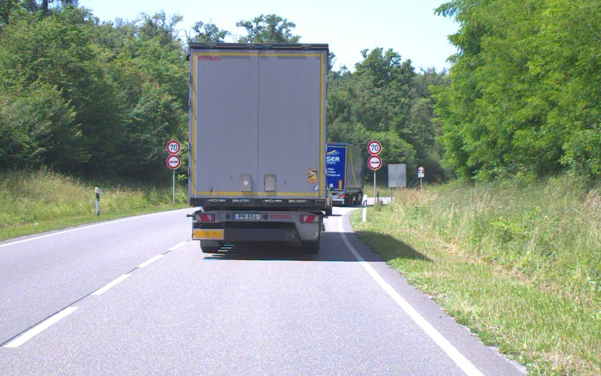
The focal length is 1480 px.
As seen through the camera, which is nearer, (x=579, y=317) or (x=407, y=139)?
(x=579, y=317)

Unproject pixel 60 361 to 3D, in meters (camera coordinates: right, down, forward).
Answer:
(-1.96, 1.41, 12.05)

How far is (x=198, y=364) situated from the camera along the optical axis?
39.2ft

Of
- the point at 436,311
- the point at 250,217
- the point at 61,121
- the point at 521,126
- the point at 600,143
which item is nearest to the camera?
the point at 436,311

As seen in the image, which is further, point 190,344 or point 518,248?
point 518,248

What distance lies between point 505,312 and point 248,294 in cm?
398

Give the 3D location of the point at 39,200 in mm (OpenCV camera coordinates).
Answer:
(-9134, 416, 51616)

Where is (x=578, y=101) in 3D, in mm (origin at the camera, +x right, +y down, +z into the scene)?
(7410, -2291, 39479)

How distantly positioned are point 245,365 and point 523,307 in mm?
6320

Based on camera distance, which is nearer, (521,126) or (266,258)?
(266,258)

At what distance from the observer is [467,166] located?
7368 centimetres

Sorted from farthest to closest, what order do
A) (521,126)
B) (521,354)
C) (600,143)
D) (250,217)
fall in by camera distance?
(521,126), (600,143), (250,217), (521,354)

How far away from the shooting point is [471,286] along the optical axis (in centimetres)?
2042

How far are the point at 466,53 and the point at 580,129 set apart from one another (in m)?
26.4

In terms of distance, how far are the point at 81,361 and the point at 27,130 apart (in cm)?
5948

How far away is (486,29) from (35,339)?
43555 millimetres

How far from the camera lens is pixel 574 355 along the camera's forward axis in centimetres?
1247

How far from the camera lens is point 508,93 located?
1894 inches

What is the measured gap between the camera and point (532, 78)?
1812 inches

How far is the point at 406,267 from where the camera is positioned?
25319 millimetres

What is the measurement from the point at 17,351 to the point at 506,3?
3775 centimetres

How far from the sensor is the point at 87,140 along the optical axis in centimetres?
7983

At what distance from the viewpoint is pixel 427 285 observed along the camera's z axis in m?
20.4
